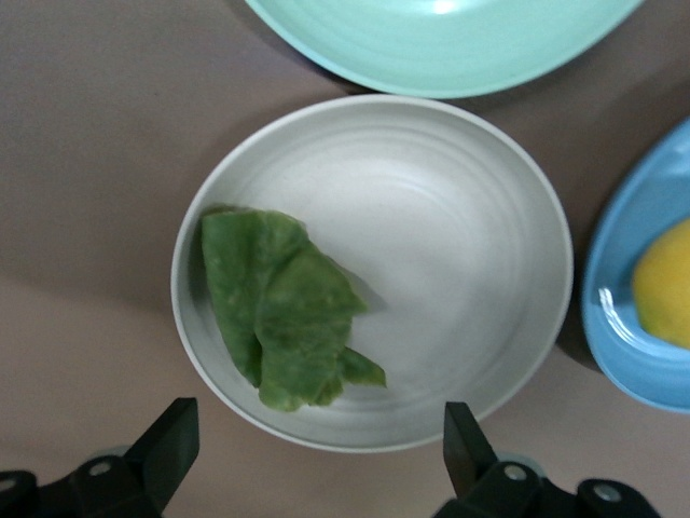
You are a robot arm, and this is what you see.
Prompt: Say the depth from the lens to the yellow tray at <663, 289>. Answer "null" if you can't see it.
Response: null

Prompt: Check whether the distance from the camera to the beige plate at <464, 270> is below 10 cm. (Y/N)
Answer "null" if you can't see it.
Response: N

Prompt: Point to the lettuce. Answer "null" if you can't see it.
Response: <283, 311>

